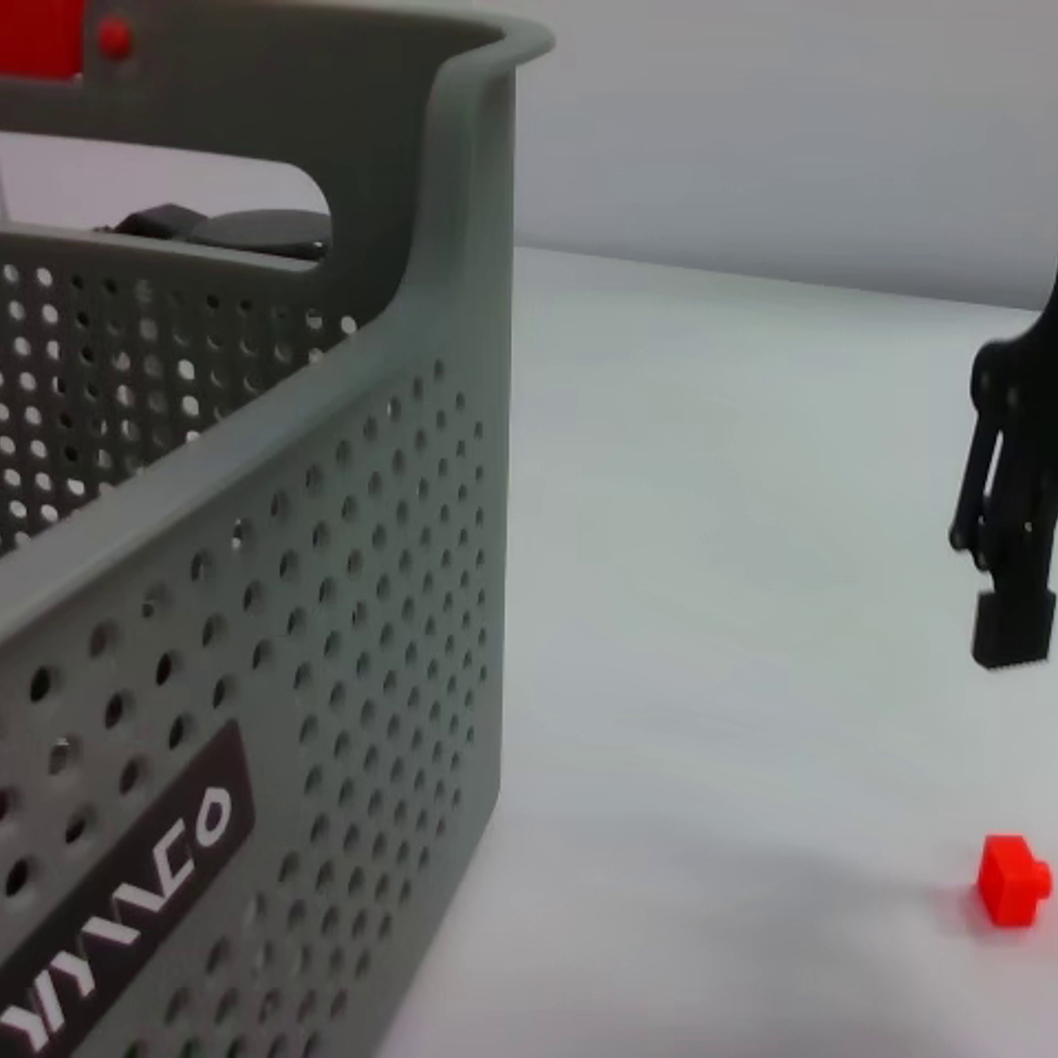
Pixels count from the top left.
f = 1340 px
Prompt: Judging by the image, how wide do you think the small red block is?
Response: 1.8 cm

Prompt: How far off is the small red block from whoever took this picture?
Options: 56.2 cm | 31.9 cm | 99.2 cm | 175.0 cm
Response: 31.9 cm

